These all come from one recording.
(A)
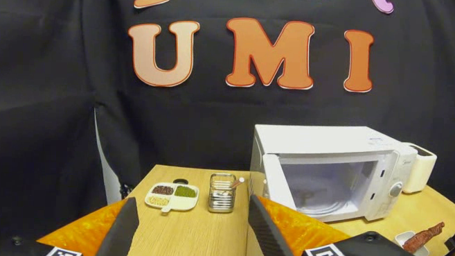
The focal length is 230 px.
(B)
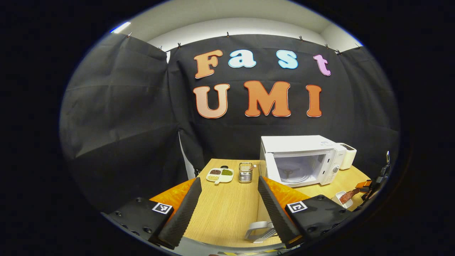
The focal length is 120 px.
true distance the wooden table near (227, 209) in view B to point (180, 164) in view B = 80.8 cm
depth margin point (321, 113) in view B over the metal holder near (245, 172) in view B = 10.8 cm
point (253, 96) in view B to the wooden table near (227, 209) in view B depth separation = 43.4 cm
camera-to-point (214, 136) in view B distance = 100.2 cm
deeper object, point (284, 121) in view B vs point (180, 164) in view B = point (180, 164) in view B
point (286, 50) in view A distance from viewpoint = 82.5 cm
